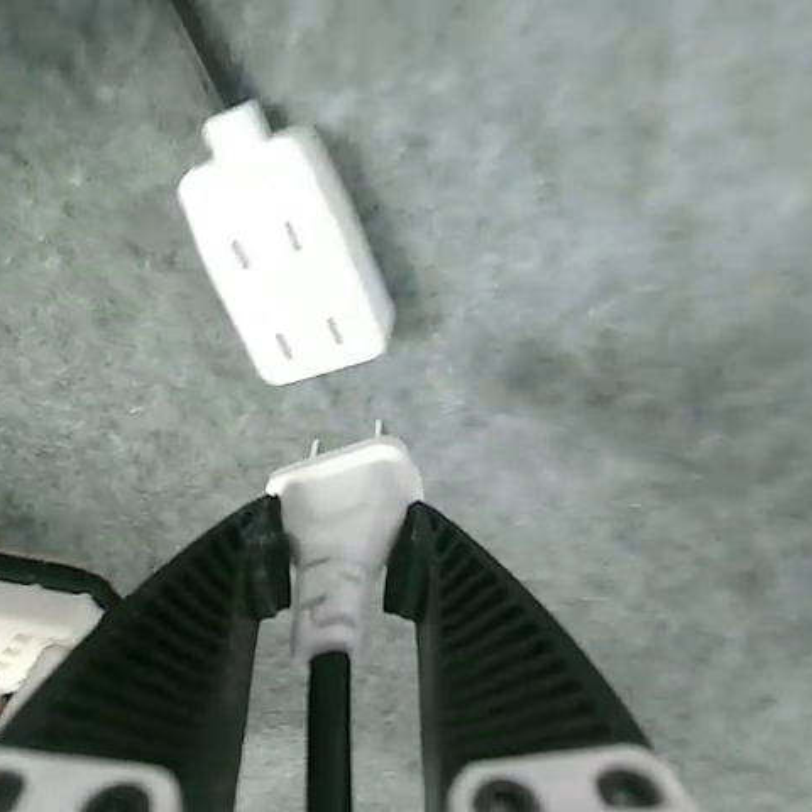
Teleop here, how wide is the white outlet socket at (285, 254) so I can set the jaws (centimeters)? 3.4
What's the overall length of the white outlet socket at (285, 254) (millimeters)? 57
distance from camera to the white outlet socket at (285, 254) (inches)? 6.2
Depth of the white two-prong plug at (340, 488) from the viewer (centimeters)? 13.1
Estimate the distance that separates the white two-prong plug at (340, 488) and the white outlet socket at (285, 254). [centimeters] 5.3
